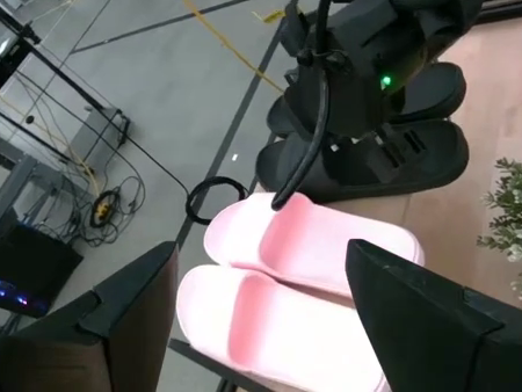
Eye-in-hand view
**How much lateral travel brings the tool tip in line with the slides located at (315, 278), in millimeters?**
My estimate is 80 millimeters to the right.

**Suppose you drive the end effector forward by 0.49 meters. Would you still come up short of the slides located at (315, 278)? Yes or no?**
no

